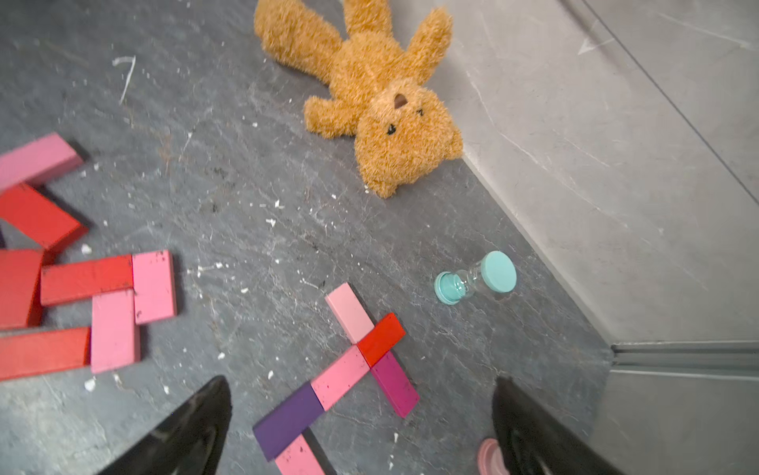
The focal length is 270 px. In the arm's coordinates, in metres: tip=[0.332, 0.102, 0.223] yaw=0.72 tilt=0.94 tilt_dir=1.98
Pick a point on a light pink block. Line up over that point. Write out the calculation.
Light pink block: pixel (114, 345)
Spot straight below the gripper: (287, 371)
Offset right in the picture: about -0.147 m
Offset up in the picture: about 0.019 m
Picture right, in the arm's axes = (cos(yaw), sin(yaw)) = (cos(0.72), sin(0.72)) = (0.752, 0.659)
Picture up, in the arm's axes = (-sin(yaw), cos(yaw)) = (-0.659, 0.752)
Move = offset right * picture right + offset up * picture up = -0.147 * (0.752, 0.659) + 0.019 * (-0.659, 0.752) = (-0.123, -0.083) m
Goal = tip + move = (0.332, 0.102) + (-0.123, -0.083) = (0.209, 0.019) m
Length of the move = sqrt((-0.123)^2 + (-0.083)^2) = 0.148 m
Already lined up (within 0.02 m)? 0.148 >= 0.02, so no
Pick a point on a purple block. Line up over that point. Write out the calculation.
Purple block: pixel (278, 429)
Spot straight below the gripper: (287, 371)
Offset right in the picture: about -0.005 m
Offset up in the picture: about -0.045 m
Picture right, in the arm's axes = (cos(yaw), sin(yaw)) = (cos(0.72), sin(0.72)) = (0.752, 0.659)
Picture up, in the arm's axes = (-sin(yaw), cos(yaw)) = (-0.659, 0.752)
Move = offset right * picture right + offset up * picture up = -0.005 * (0.752, 0.659) + (-0.045) * (-0.659, 0.752) = (0.026, -0.037) m
Goal = tip + move = (0.332, 0.102) + (0.026, -0.037) = (0.358, 0.065) m
Length of the move = sqrt(0.026^2 + (-0.037)^2) = 0.045 m
Already lined up (within 0.02 m)? 0.045 >= 0.02, so no
